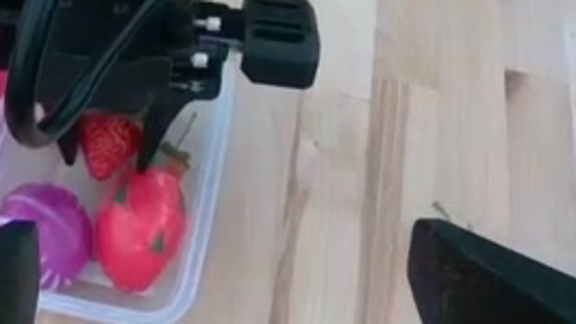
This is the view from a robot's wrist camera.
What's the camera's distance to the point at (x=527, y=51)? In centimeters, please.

54.1 centimeters

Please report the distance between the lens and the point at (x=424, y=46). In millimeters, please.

519 millimeters

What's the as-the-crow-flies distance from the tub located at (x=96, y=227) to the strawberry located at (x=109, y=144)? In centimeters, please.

4.8 centimeters

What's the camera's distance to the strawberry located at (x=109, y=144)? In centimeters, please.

34.3 centimeters

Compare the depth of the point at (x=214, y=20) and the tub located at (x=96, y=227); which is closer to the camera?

the point at (x=214, y=20)

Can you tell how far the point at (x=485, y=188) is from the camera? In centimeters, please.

47.6 centimeters

